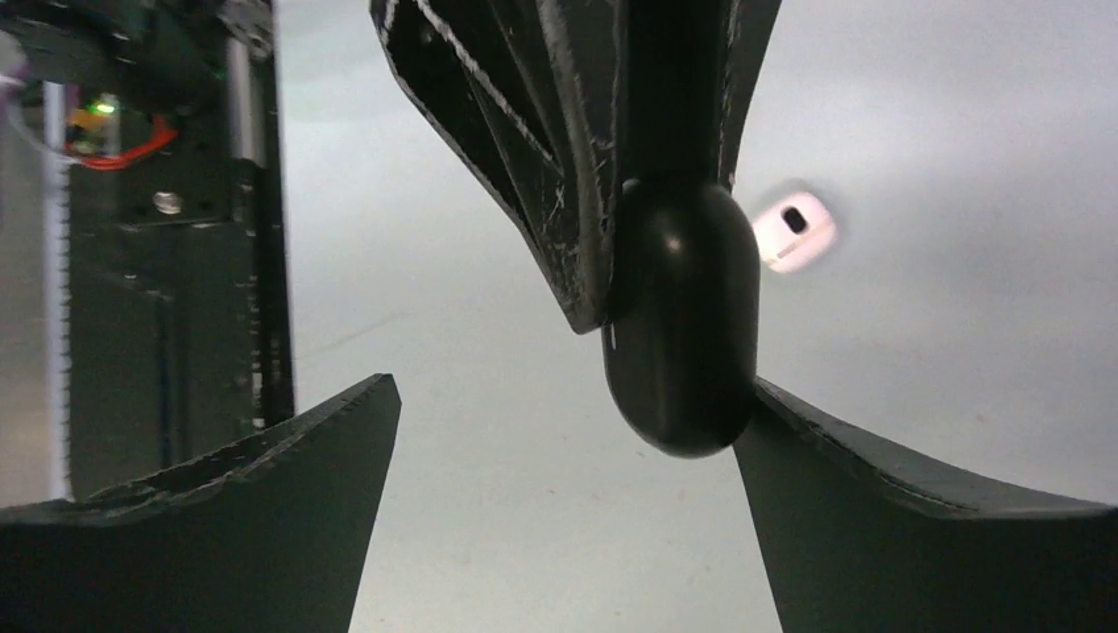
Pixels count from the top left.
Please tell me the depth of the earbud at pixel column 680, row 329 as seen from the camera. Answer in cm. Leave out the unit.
11.4
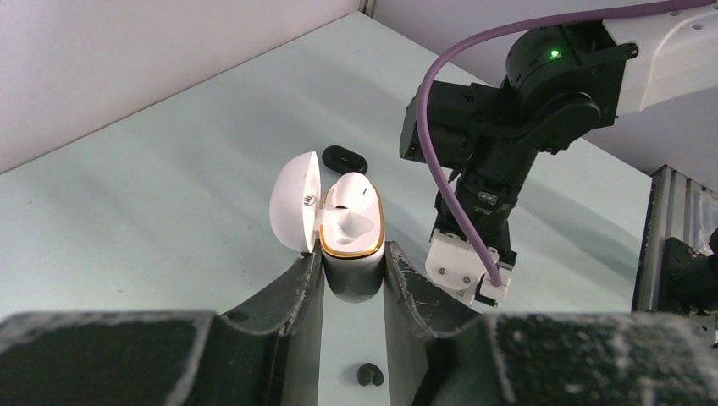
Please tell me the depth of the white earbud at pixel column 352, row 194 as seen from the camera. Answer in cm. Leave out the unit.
13.7
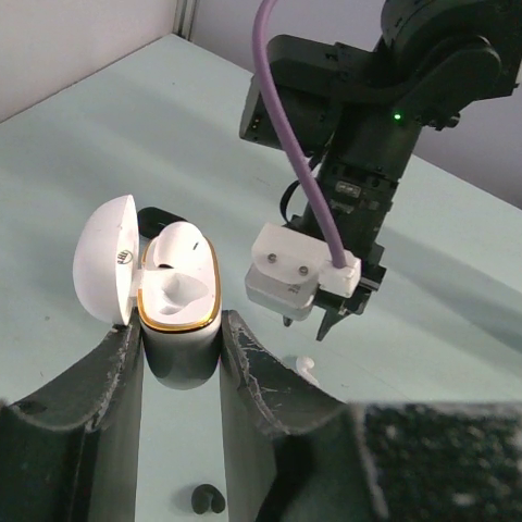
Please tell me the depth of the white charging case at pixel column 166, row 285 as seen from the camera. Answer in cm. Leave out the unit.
13.0
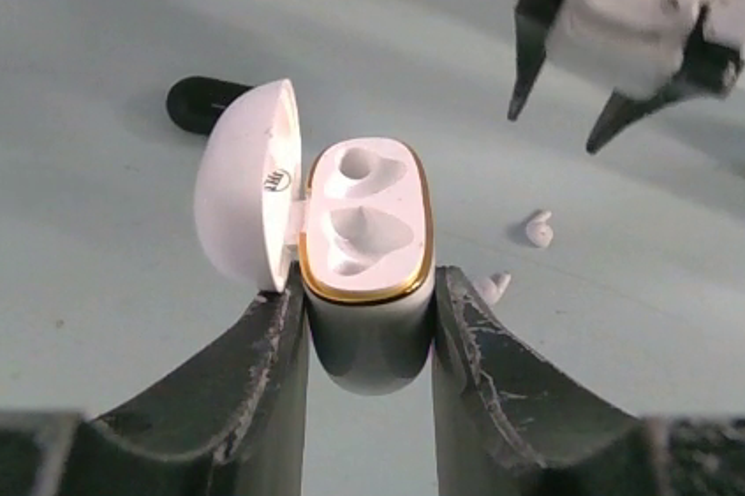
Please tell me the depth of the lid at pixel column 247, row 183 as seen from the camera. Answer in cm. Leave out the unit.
12.2
